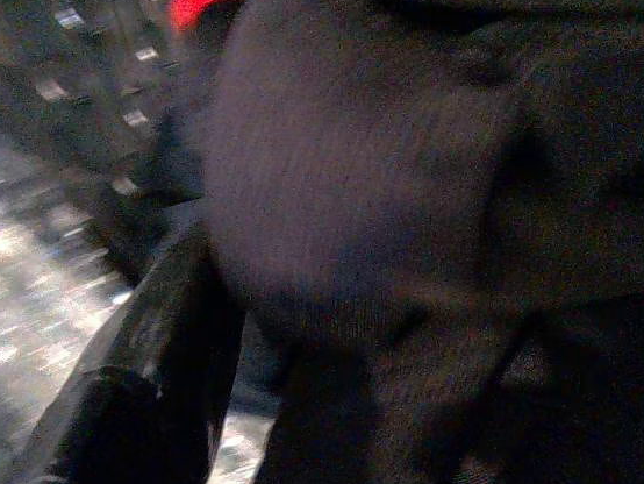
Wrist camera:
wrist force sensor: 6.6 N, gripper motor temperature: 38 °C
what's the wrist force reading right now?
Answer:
6.6 N
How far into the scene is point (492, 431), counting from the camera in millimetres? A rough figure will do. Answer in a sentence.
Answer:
In camera coordinates, point (492, 431) has a depth of 75 mm.
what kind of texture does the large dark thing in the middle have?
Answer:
fine, faint ribbed lines
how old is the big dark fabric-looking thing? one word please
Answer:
unknown
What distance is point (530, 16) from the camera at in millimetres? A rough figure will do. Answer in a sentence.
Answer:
The distance between the camera and point (530, 16) comes out to 63 mm.
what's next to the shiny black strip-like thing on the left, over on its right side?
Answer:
a big dark, fabric-looking thing is next to it.
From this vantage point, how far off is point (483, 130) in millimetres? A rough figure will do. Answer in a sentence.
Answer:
Measured from the camera, point (483, 130) is 56 mm away.
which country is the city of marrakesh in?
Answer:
marrakesh is in morocco.
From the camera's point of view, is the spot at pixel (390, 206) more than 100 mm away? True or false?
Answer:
false
